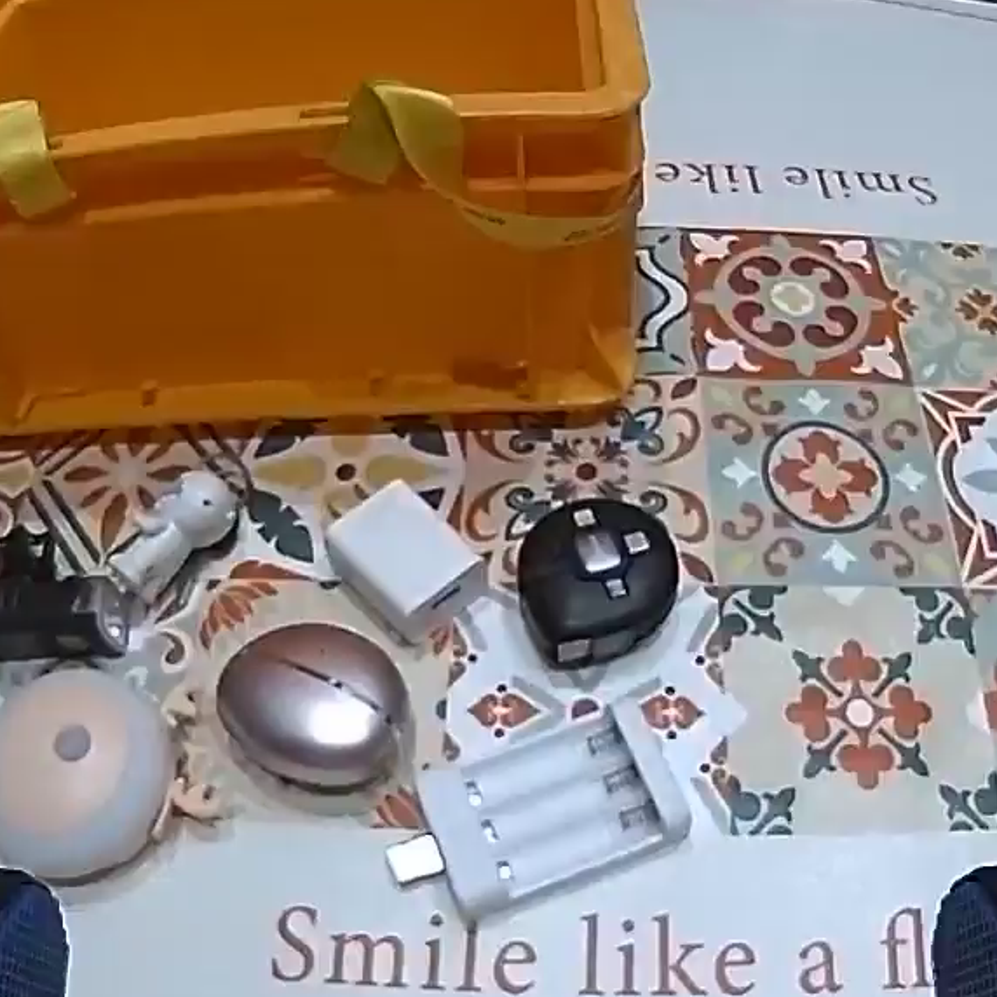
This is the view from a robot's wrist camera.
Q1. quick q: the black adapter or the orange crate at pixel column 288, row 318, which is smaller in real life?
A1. The black adapter.

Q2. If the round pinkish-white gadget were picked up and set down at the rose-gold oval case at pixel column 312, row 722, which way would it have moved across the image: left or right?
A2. Right.

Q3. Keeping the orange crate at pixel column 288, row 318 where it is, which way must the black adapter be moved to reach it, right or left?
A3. Left.

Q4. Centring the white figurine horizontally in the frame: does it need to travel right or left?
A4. Right.

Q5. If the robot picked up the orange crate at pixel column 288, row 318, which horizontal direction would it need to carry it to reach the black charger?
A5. Left.

